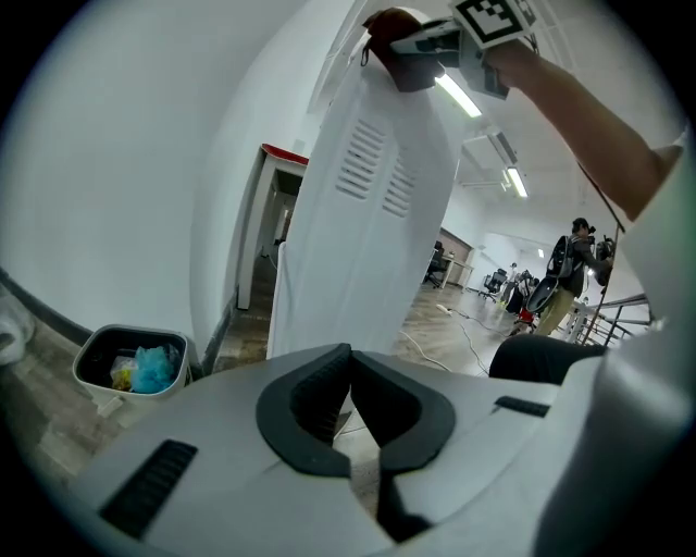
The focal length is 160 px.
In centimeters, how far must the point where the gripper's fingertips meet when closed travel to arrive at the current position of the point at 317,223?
16.9

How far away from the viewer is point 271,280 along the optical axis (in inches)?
43.19

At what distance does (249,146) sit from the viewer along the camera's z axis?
375 mm

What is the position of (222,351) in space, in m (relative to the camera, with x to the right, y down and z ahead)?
(-0.419, 0.269, 0.448)

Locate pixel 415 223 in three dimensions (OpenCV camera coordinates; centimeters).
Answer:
(12.4, -8.7, 27.4)

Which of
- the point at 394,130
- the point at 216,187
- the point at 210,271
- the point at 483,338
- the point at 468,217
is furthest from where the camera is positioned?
the point at 468,217

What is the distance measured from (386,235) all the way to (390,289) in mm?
104

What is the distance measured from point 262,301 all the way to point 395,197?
2.685 ft

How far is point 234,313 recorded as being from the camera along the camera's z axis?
639mm

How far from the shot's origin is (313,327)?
0.270 m

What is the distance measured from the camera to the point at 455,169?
26.0cm

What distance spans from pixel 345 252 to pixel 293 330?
15.3cm

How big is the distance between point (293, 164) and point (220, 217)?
14.80 inches

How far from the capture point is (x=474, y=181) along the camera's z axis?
9.838ft

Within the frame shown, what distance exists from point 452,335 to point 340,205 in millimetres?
1379

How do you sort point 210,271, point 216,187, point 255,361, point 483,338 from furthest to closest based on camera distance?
point 483,338 > point 255,361 > point 210,271 > point 216,187

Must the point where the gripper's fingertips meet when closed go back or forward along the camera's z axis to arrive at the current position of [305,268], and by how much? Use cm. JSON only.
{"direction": "forward", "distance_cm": 12.2}

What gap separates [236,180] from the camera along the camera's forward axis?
1.240ft

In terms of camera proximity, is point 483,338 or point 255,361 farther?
point 483,338

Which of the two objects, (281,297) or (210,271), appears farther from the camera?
(210,271)

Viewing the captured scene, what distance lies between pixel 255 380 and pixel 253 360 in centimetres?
54.9

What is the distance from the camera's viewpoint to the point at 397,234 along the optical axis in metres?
0.268

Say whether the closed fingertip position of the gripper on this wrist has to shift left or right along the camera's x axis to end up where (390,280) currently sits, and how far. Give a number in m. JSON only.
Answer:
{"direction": "right", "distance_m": 0.073}

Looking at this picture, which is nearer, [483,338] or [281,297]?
[281,297]

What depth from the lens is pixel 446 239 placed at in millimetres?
3512

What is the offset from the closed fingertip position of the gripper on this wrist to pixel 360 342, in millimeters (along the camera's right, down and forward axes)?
(21, 90, 212)

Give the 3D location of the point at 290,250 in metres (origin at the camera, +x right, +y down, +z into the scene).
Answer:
(-0.076, -0.030, 0.218)
